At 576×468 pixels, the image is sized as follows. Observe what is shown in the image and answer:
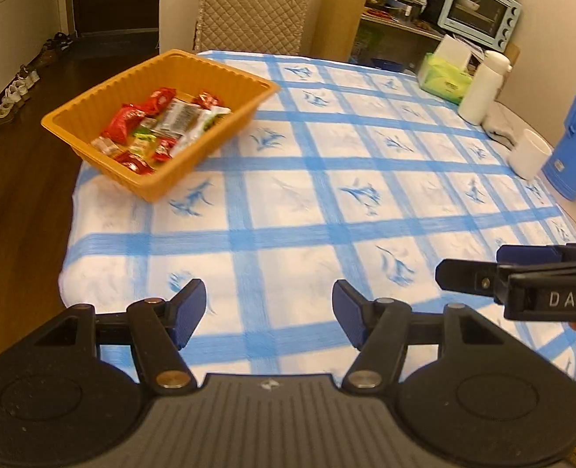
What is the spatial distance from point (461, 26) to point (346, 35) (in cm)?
58.0

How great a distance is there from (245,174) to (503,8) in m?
1.55

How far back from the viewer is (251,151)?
0.44 meters

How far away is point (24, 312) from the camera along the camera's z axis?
0.88m

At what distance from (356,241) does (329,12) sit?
1227mm

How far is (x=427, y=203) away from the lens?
0.45m

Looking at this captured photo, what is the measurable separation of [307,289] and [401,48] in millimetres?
1617

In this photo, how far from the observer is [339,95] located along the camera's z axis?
0.59 m

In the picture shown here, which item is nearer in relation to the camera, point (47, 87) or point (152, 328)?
point (152, 328)

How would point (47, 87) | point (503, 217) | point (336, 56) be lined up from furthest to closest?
1. point (47, 87)
2. point (336, 56)
3. point (503, 217)

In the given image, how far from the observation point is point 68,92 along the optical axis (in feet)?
5.49

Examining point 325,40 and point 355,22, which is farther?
point 325,40

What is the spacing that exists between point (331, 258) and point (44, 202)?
140.5 centimetres

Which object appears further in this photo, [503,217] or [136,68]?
[503,217]

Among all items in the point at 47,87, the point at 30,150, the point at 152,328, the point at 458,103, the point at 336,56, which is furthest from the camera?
the point at 47,87

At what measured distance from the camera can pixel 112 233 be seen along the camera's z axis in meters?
0.32

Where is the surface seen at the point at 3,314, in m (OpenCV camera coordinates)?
(-1.041, 0.334, 0.840)

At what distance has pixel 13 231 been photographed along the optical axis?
104.1cm

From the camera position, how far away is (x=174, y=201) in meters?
0.36

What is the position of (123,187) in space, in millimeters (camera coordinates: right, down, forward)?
(-199, -54, 357)

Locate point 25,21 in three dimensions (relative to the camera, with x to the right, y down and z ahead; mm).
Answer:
(-1936, -1532, 1416)

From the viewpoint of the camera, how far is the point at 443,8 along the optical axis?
1.02 metres

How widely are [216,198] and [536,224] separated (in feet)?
1.85
